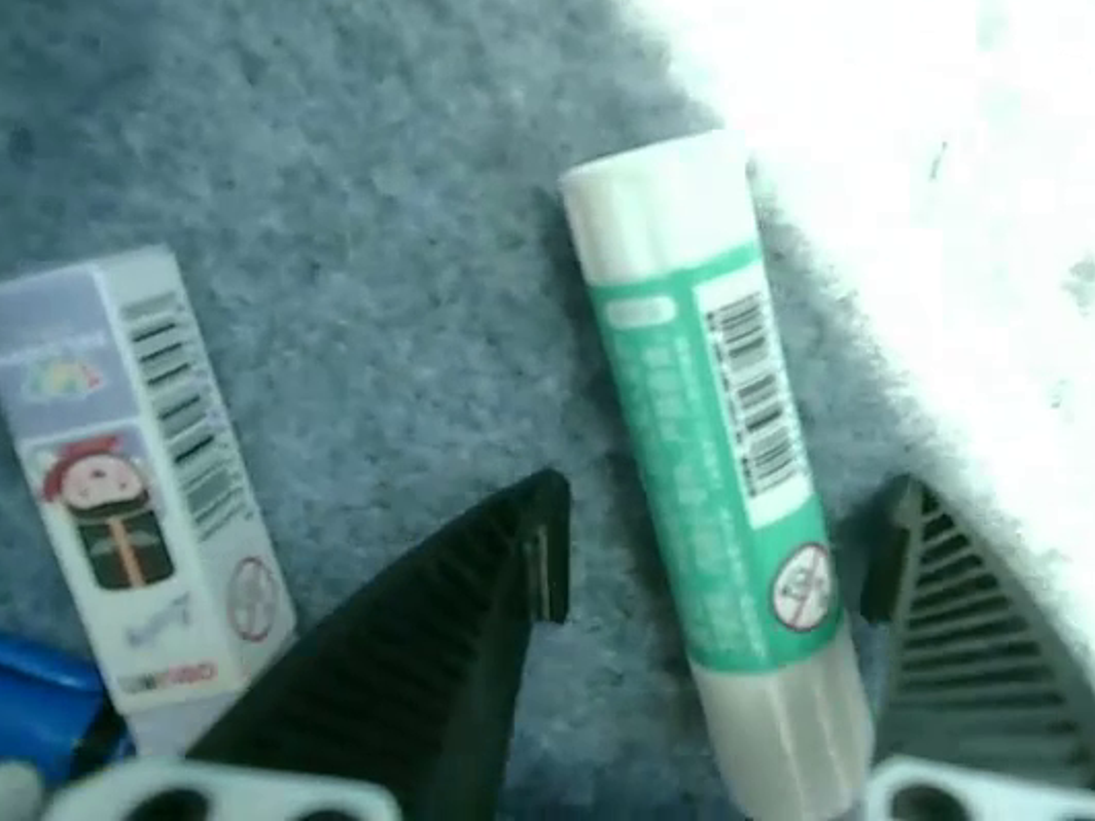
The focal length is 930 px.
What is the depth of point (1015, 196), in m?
0.113
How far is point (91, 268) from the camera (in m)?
0.097
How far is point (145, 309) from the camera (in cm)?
10.3
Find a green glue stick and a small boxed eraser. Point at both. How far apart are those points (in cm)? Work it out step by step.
Green glue stick: at (711, 449), depth ≈ 10.0 cm
Small boxed eraser: at (136, 494), depth ≈ 10.1 cm
Difference across the image ≈ 6.2 cm
Depth difference = 10.1 - 10.0 = 0.1 cm
Total distance = sqrt(difference across the image^2 + depth difference^2) = sqrt(6.2^2 + 0.1^2) = 6.2 cm
